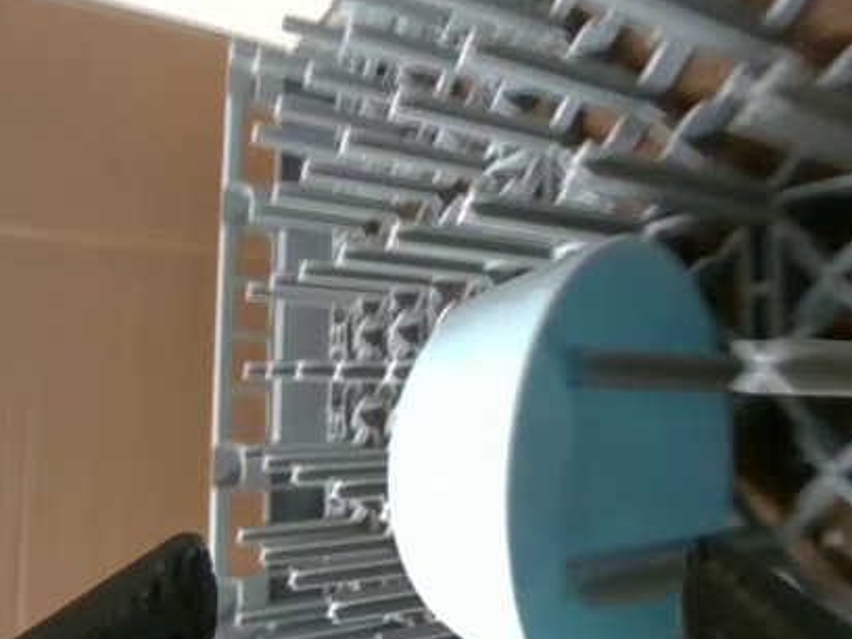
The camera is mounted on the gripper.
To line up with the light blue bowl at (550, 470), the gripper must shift right.
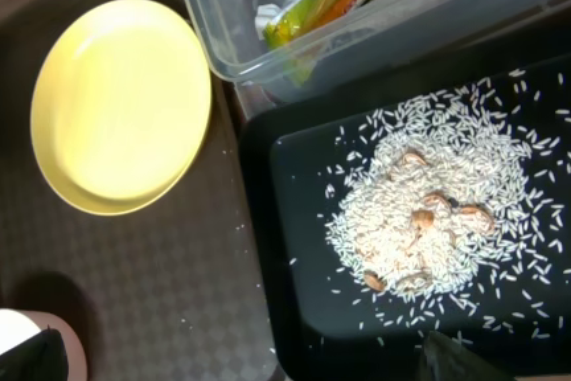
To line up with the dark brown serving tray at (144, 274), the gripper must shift left.
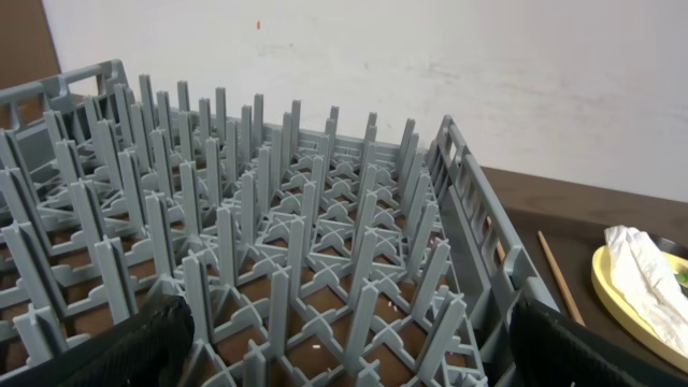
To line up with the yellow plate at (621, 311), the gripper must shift right.
